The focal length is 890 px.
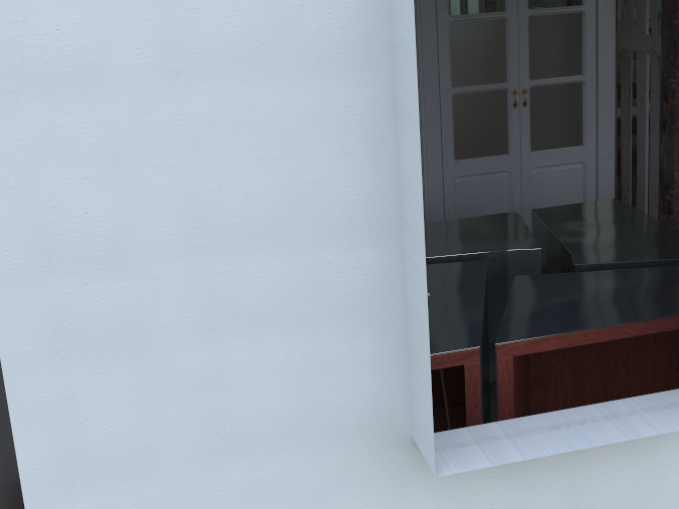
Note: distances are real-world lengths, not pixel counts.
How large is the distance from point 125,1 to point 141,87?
206 mm

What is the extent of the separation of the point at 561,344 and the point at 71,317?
175 centimetres

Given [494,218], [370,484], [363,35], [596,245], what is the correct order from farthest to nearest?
[494,218], [596,245], [370,484], [363,35]

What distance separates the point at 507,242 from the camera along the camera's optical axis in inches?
164

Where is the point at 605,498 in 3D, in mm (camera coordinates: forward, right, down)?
(2775, 803, 732)

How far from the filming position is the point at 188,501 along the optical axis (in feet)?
8.12

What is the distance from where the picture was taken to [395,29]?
7.08 feet

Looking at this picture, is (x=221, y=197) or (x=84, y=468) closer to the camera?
(x=221, y=197)

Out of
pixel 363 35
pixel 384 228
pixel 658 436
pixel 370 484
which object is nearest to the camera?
pixel 363 35

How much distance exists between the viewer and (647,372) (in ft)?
12.5

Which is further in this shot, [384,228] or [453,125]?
[453,125]

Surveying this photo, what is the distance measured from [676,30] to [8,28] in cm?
430

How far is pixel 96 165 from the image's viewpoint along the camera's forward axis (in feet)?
7.04

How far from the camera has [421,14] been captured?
5.08m

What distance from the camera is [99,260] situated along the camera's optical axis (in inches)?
87.4

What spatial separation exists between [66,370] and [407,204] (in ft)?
3.14

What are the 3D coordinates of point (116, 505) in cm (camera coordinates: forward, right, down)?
(243, -59, 66)

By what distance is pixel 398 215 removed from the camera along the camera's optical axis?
2.35 metres

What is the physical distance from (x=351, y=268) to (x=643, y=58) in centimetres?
398

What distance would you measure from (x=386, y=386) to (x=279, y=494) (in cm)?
42

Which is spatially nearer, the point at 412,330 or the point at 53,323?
the point at 53,323

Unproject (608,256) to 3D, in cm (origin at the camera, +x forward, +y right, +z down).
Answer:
(389, 117, 1)

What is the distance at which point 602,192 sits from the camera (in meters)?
5.69
